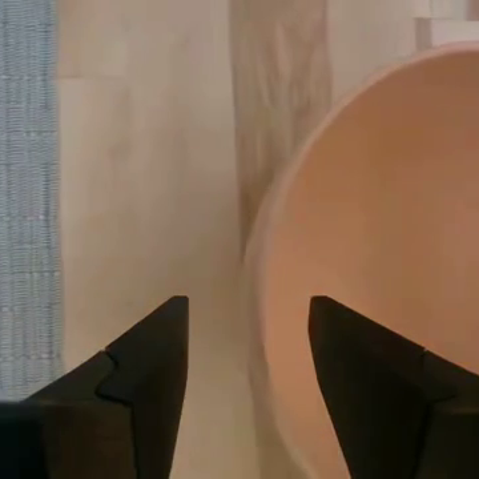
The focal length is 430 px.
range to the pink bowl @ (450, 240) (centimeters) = 19
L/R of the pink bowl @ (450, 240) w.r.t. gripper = right
